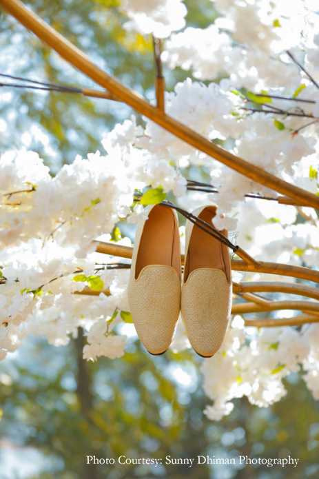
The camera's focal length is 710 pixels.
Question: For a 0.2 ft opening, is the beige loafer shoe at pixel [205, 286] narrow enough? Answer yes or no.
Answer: no

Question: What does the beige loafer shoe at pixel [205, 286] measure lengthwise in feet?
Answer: 0.9 ft

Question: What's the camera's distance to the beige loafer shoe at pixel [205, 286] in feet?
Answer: 4.3 ft

